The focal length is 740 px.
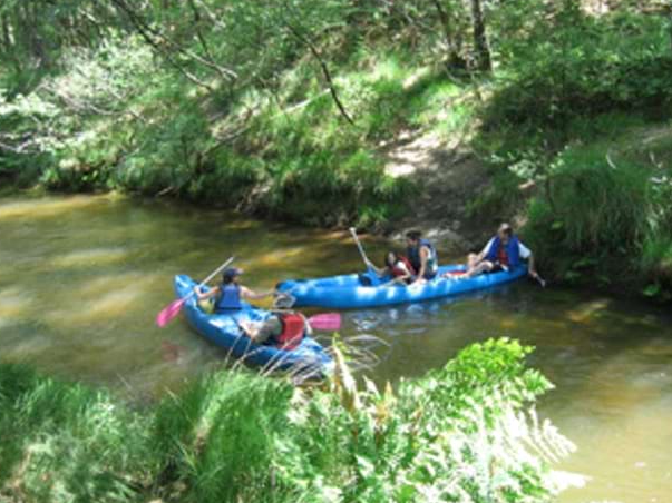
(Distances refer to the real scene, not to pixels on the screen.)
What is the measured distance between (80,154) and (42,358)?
10.0 meters

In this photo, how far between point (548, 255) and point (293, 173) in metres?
4.78

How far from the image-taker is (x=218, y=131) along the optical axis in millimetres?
14514

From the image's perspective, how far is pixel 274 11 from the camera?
7369 millimetres

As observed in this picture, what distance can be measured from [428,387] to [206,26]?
9534mm

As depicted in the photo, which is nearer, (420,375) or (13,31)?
(420,375)

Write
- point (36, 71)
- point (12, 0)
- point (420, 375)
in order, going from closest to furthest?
point (12, 0)
point (420, 375)
point (36, 71)

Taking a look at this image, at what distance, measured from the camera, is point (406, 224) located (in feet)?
36.1

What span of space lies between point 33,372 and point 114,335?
3.23 metres

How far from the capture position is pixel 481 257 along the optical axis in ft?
29.6

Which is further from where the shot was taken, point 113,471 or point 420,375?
point 420,375

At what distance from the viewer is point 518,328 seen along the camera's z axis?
7.63 m

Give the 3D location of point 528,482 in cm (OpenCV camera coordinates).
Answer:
(85, 102, 327)

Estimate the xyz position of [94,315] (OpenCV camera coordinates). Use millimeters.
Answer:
(-2792, 740, 8603)

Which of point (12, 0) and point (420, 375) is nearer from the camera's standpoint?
point (12, 0)

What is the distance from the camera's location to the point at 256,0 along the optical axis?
7.77m

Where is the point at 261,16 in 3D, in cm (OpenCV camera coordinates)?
(-77, -243, 771)

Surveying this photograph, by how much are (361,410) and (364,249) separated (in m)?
7.15

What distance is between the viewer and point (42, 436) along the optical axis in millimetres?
3614

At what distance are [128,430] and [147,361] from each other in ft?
11.6

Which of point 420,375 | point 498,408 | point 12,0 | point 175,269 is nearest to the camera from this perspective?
point 498,408

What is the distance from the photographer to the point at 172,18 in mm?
9259

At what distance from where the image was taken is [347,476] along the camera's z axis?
128 inches
